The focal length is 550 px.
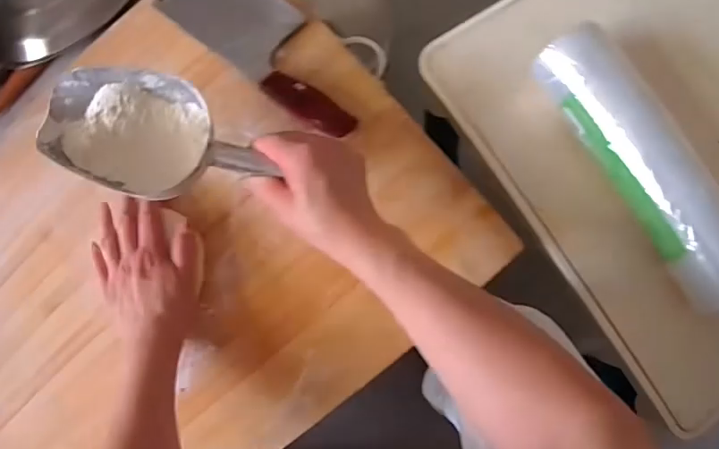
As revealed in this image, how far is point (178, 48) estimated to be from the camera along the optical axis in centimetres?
56.5

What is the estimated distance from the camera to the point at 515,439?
13.44 inches

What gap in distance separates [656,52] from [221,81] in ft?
1.58

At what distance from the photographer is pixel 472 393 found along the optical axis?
1.193 ft

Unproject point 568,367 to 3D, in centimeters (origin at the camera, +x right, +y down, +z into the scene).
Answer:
(13.7, 9.7, 34.0)

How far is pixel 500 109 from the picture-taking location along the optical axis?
53.7 cm

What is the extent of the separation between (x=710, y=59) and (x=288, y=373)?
1.883 ft

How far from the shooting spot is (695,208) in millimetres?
444

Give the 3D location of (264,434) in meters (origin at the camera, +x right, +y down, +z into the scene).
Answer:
(-0.091, 0.197, 0.485)

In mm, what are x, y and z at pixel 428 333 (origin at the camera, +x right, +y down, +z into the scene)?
(47, 77, 379)

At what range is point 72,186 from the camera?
0.57m

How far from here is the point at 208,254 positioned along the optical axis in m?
0.52

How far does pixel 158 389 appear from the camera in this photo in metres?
0.43

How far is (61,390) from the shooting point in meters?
0.52
